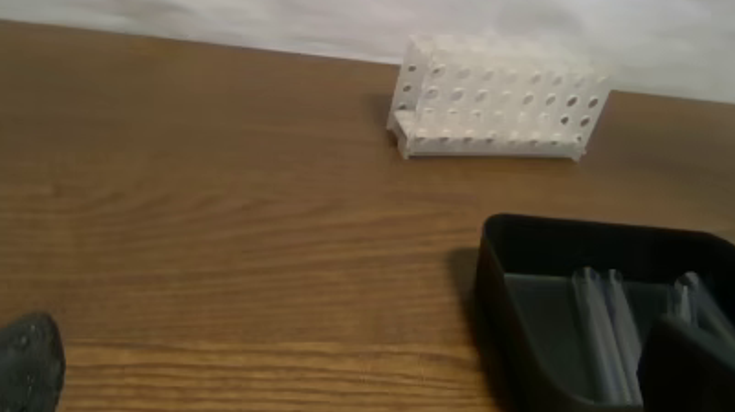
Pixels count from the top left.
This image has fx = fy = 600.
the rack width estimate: 9.9 centimeters
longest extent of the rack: 18.3 centimeters
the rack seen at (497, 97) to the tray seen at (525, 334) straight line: 23.5 centimeters
